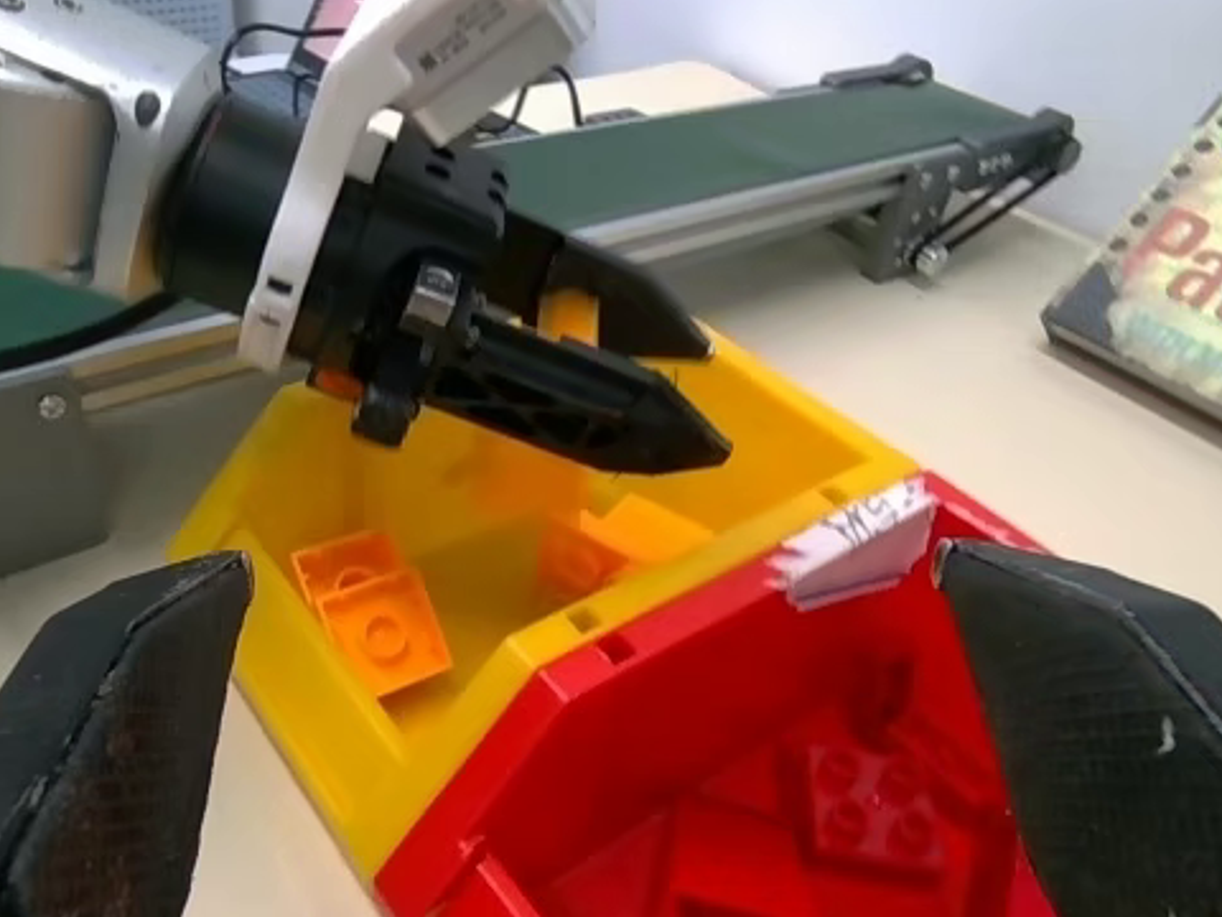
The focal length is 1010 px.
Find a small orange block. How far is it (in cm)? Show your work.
Position in the image: (385, 630)
Edge pixels: (364, 581), (407, 685)
Apparent span = √((407 − 364)² + (685 − 581)²) = 113 px
Actual span ≈ 3.1 cm
Depth = focal length × actual span / apparent span = 1010 × 3.1 / 113 = 27.7 cm
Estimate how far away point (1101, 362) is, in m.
0.50
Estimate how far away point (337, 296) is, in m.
0.21
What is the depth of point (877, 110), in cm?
54.8
